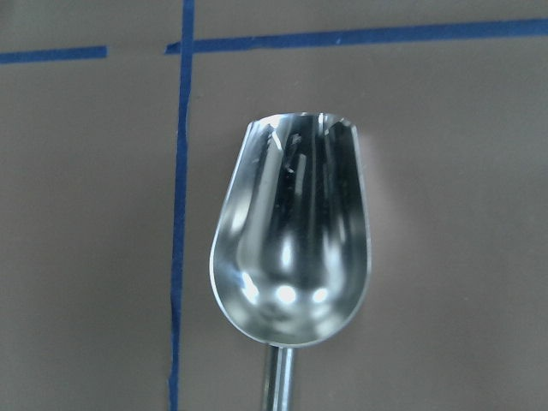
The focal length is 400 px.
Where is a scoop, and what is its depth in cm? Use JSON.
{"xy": [289, 260], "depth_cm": 26.3}
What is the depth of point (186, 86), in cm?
30.0
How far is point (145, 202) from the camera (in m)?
0.313
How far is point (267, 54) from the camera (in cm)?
28.1
